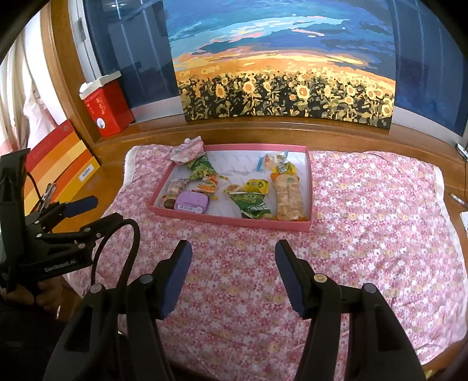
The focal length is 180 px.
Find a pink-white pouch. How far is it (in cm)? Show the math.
Location: (187, 149)
Edges: (169, 158), (203, 143)
Span in pixels = √((203 − 169)² + (158 − 143)²) = 37 px
Physical span ≈ 7.2 cm
Distance from the camera = focal length × physical span / span in pixels = 180 × 7.2 / 37 = 35.0 cm
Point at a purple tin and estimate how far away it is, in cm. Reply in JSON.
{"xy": [192, 201], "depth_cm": 30.4}
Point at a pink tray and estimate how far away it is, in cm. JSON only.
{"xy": [234, 221], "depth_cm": 26.5}
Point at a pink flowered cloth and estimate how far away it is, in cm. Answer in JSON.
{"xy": [366, 234], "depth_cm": 22.4}
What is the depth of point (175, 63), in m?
0.311
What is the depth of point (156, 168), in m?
0.421
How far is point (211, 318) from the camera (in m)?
0.189
